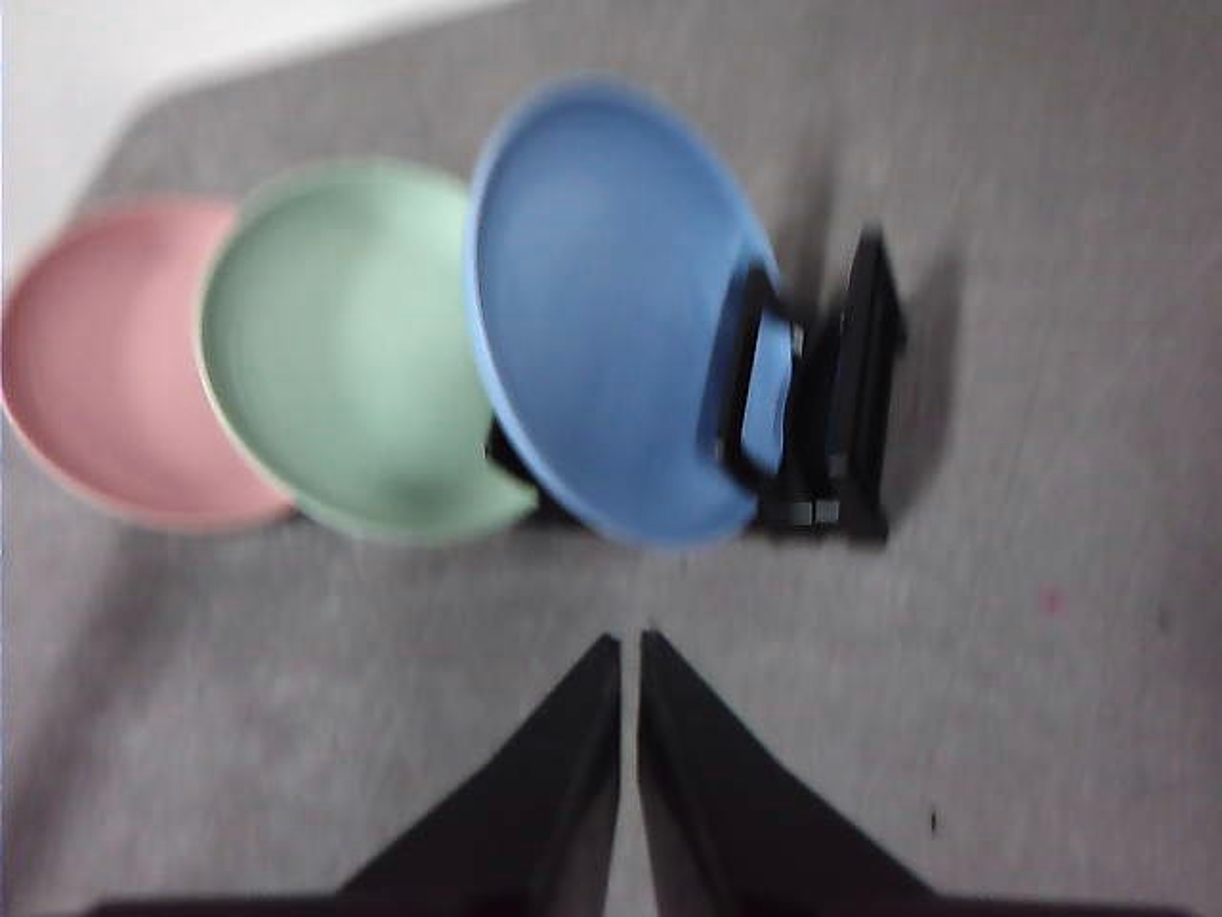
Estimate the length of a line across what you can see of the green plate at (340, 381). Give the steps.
Physical size: about 18.3 cm
Opposite edges: (309, 174), (393, 539)
Size in the image = sqrt((393 - 309)^2 + (539 - 174)^2) = 375 px
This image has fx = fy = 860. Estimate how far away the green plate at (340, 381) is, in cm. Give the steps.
Depth = focal length * physical size / size in the image = 860 * 18.3 / 375 = 42.0 cm
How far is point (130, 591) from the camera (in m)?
0.571
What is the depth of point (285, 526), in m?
0.541
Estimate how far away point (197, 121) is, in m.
0.889
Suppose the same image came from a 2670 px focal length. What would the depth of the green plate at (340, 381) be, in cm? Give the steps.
Depth = focal length * physical size / size in the image = 2670 * 18.3 / 375 = 130.3 cm
